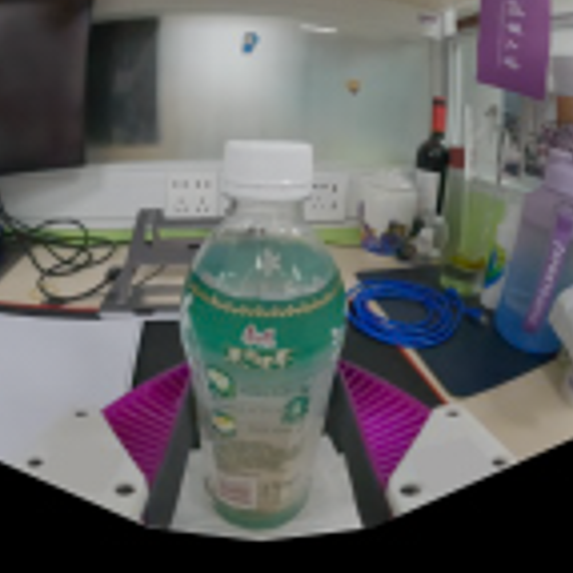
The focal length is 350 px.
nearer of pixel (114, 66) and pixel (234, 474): pixel (234, 474)
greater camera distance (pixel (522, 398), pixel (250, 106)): pixel (250, 106)
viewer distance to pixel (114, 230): 56 centimetres
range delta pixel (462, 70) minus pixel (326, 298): 38 centimetres
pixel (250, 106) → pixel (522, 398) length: 58 centimetres
